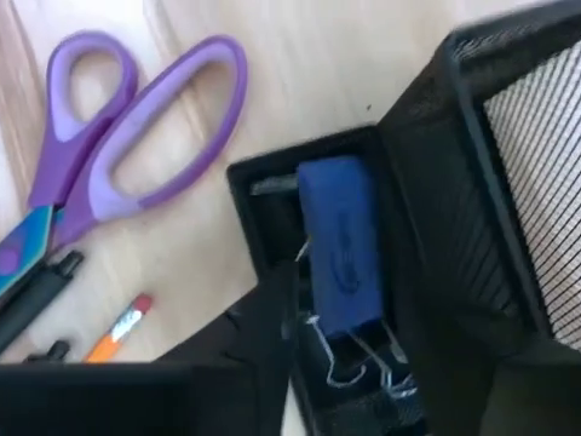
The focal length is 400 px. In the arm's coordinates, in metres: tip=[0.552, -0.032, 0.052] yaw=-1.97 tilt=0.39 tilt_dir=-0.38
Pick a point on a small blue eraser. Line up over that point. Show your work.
Small blue eraser: pixel (333, 179)
Going straight down, the gripper lands at: (343, 266)
Error right in the image ~ -0.006 m
Error up in the image ~ 0.031 m
Image right, in the arm's axes = (cos(yaw), sin(yaw)) = (cos(-1.97), sin(-1.97)) = (-0.389, -0.921)
Image up, in the arm's axes = (-sin(yaw), cos(yaw)) = (0.921, -0.389)
Move = error right * image right + error up * image up = -0.006 * (-0.389, -0.921) + 0.031 * (0.921, -0.389) = (0.031, -0.007) m
Target = tip + move = (0.552, -0.032) + (0.031, -0.007) = (0.583, -0.039) m
Length of the move = sqrt(0.031**2 + (-0.007)**2) = 0.032 m
Already lined up (within 0.02 m)? 0.032 >= 0.02, so no
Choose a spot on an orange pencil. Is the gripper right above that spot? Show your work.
Orange pencil: pixel (104, 350)
Going straight down, the gripper lands at: (343, 266)
Error right in the image ~ -0.098 m
Error up in the image ~ -0.034 m
Image right, in the arm's axes = (cos(yaw), sin(yaw)) = (cos(-1.97), sin(-1.97)) = (-0.389, -0.921)
Image up, in the arm's axes = (-sin(yaw), cos(yaw)) = (0.921, -0.389)
Move = error right * image right + error up * image up = -0.098 * (-0.389, -0.921) + (-0.034) * (0.921, -0.389) = (0.007, 0.103) m
Target = tip + move = (0.552, -0.032) + (0.007, 0.103) = (0.559, 0.071) m
Length of the move = sqrt(0.007**2 + 0.103**2) = 0.103 m
Lined up (within 0.02 m)? 0.103 >= 0.02, so no
